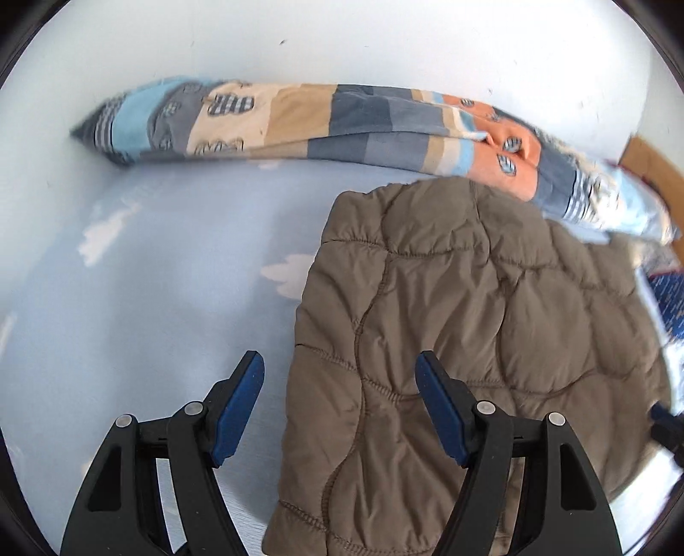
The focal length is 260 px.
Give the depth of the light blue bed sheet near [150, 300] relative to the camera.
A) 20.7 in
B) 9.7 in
B
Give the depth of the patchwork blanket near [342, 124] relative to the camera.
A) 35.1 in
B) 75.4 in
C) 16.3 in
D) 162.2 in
C
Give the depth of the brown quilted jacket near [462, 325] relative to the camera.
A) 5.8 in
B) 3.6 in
A
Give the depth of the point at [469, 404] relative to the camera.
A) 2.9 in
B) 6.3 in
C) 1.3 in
A
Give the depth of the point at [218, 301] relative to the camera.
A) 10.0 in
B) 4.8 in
A
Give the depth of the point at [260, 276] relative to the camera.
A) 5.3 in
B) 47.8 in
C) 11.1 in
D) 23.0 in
C
